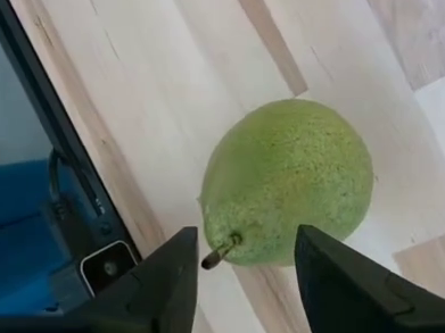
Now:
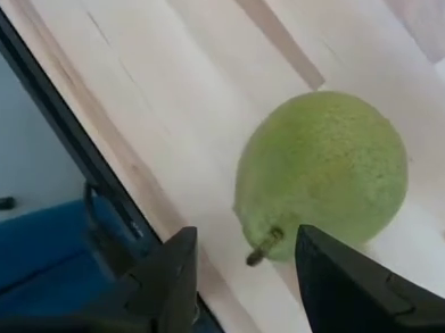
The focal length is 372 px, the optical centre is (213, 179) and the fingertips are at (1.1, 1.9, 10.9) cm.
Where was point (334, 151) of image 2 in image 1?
[305, 164]
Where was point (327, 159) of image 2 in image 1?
[297, 171]
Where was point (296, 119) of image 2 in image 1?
[273, 126]
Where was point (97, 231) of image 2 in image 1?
[58, 203]
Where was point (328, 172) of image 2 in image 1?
[296, 183]
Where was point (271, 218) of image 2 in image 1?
[233, 223]
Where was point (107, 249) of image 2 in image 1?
[65, 222]
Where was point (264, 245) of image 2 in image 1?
[221, 248]
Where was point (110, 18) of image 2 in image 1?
out of view
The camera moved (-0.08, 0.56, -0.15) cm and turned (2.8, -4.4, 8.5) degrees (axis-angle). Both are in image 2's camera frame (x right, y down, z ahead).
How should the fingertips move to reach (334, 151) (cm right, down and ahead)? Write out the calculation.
Same point in image 1: (305, 164)
Lens distortion: small
Corrected for the turn = (305, 164) rotated by (-2.8, 4.4, -8.5) degrees = (334, 166)
Shift in y = 166 − 151 = 15 px
Pixels from centre = 166 − 179 = -13 px
Depth = (focal length × move down − pixels from centre × move ahead) ÷ shift = (372 × 0.56 − (-13) × (-0.15)) ÷ 15 = (208.32 − 1.95) ÷ 15 = 206.37 ÷ 15 = 13.8 cm
Right of the camera = (x − centre x) × depth ÷ focal length = (334 − 213) × 13.8 ÷ 372 = 4.5 cm
Down from the camera = (y − centre y) × depth ÷ focal length = (151 − 179) × 13.8 ÷ 372 = -1.0 cm
Offset = (right, down, depth) − fingertips = (4.5, -1.0, 13.8) − (1.1, 1.9, 10.9) = (3.4, -2.9, 2.9) cm
Is that point where the fingertips would close? no
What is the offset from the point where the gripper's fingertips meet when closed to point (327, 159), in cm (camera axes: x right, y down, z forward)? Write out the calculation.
Same point in image 1: (297, 171)
Lens distortion: small
Corrected for the turn = (297, 171) rotated by (-2.8, 4.4, -8.5) degrees = (327, 174)
Shift in y = 174 − 159 = 15 px
Pixels from centre = 174 − 179 = -5 px
Depth = (focal length × move down − pixels from centre × move ahead) ÷ shift = (372 × 0.56 − (-5) × (-0.15)) ÷ 15 = (208.32 − 0.75) ÷ 15 = 207.57 ÷ 15 = 13.8 cm
Right of the camera = (x − centre x) × depth ÷ focal length = (327 − 213) × 13.8 ÷ 372 = 4.2 cm
Down from the camera = (y − centre y) × depth ÷ focal length = (159 − 179) × 13.8 ÷ 372 = -0.7 cm
Offset = (right, down, depth) − fingertips = (4.2, -0.7, 13.8) − (1.1, 1.9, 10.9) = (3.1, -2.6, 2.9) cm
Is that point where the fingertips would close? no
